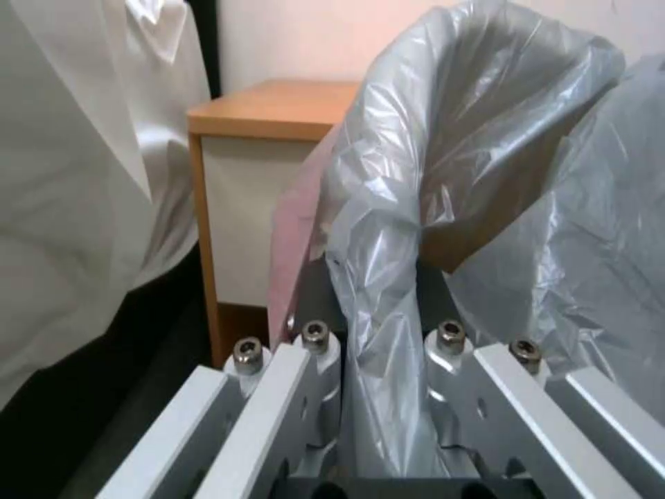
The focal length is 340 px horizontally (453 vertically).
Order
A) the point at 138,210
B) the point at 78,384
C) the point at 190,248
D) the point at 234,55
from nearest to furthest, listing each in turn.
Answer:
1. the point at 138,210
2. the point at 78,384
3. the point at 190,248
4. the point at 234,55

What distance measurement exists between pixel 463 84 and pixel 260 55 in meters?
0.567

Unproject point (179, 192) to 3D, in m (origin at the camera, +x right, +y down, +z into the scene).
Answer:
(-0.199, -0.056, 0.435)

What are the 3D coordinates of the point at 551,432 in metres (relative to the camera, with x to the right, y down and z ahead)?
(0.042, 0.026, 0.064)

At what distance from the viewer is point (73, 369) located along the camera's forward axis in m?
0.313

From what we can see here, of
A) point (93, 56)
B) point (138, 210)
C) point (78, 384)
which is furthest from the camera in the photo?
point (78, 384)

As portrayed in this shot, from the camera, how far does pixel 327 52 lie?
0.604m

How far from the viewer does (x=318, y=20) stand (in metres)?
0.589

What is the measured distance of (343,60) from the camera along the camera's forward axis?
605 mm

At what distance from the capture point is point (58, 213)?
0.600 feet

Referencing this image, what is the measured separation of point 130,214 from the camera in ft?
0.634

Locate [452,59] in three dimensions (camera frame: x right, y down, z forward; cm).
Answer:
(4.2, -5.0, 11.9)

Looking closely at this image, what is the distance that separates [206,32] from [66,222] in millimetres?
489

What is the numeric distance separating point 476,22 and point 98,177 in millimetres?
184

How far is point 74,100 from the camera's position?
152 millimetres

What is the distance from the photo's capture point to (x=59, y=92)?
147mm

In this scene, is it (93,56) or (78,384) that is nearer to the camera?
(93,56)

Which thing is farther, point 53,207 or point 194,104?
point 194,104

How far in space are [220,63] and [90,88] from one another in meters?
0.522

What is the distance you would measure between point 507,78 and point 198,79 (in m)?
0.498

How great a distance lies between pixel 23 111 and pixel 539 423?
0.201 m

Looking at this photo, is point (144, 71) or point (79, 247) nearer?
point (79, 247)

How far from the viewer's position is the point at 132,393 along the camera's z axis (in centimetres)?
41.7
